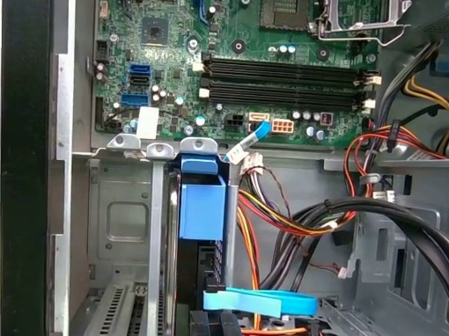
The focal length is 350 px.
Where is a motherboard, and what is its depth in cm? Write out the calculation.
Location: (226, 54)
Endpoints: (95, 52), (375, 64)
Size in the image = √((375 - 95)² + (64 - 52)²) = 280 px
True size ≈ 24.2 cm
Distance = focal length · true size / size in the image = 350 · 24.2 / 280 = 30.2 cm
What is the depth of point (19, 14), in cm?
13.6
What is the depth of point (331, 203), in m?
0.268
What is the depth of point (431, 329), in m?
0.232
